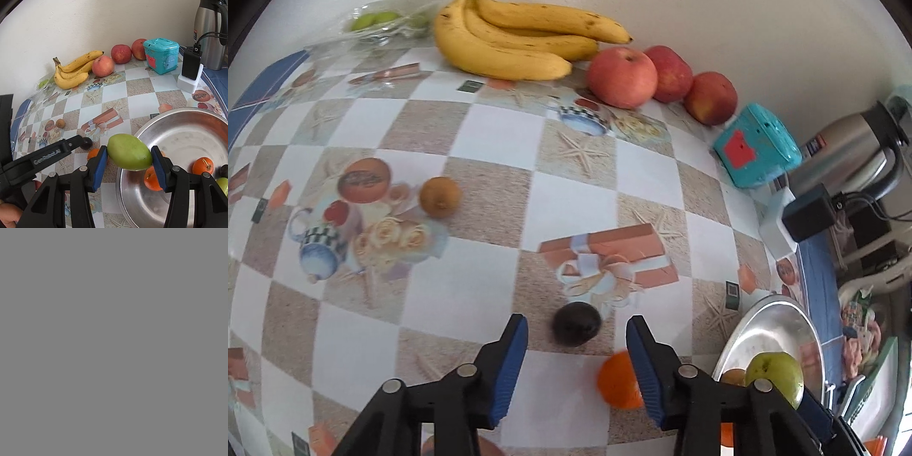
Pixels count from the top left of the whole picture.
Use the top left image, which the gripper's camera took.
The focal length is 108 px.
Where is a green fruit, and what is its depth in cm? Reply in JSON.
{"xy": [130, 152], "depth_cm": 10.0}
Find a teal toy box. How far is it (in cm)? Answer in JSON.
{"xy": [161, 55], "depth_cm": 21.4}
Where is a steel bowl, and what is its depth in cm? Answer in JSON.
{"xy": [190, 119], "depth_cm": 17.2}
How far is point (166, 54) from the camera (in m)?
0.215
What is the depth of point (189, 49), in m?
0.162
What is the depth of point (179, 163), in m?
0.158
